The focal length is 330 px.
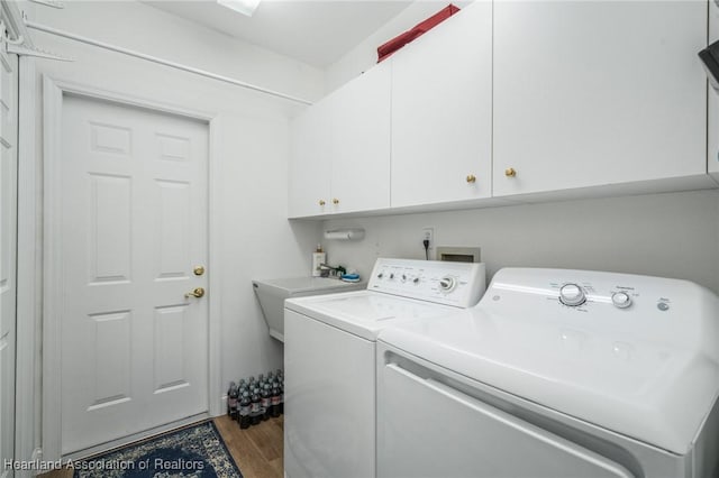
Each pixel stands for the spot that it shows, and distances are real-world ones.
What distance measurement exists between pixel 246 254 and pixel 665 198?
7.67 ft

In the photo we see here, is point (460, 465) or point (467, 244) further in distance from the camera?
point (467, 244)

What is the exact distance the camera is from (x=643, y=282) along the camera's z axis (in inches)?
39.3

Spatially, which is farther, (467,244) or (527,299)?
(467,244)

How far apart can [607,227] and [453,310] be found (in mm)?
657

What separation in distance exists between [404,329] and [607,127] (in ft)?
2.77

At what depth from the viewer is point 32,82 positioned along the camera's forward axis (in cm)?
169

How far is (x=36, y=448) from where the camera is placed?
176cm

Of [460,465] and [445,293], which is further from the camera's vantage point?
[445,293]

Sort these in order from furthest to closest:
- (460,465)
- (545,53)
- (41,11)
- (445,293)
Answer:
(41,11), (445,293), (545,53), (460,465)

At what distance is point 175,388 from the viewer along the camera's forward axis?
2238 millimetres

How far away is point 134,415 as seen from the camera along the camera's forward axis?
6.88 ft

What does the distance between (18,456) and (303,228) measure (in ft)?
6.64

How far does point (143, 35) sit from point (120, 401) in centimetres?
231

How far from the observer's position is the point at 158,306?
7.13 ft

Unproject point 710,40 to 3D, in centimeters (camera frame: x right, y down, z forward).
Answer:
(85, -48, 79)

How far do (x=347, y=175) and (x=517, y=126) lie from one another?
40.2 inches

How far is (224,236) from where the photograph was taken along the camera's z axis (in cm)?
236

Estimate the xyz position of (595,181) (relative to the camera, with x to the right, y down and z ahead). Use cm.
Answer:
(71, -17, 98)

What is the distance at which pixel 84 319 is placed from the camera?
1.95 metres

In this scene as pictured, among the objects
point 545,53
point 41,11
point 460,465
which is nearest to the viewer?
point 460,465

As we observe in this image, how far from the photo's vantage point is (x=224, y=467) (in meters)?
1.83

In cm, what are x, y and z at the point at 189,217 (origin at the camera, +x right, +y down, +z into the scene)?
(-119, -15, 228)
